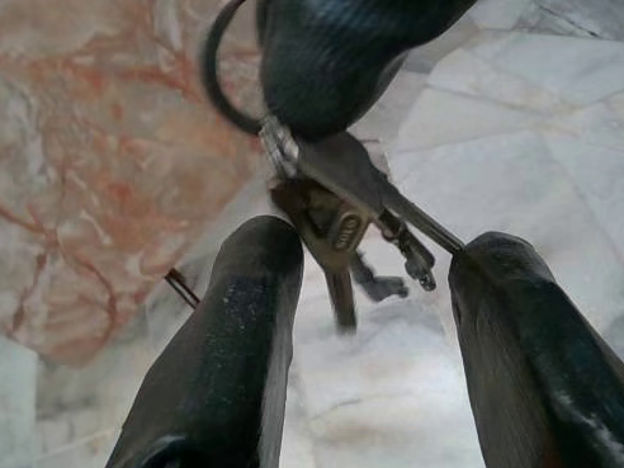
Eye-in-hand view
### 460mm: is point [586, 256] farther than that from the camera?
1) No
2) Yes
2) Yes

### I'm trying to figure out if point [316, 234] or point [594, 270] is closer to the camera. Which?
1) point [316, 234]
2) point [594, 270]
1) point [316, 234]

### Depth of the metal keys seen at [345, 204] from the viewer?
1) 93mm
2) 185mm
1) 93mm

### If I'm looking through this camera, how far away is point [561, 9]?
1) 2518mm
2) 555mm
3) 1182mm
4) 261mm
3) 1182mm

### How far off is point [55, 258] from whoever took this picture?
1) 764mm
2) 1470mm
1) 764mm

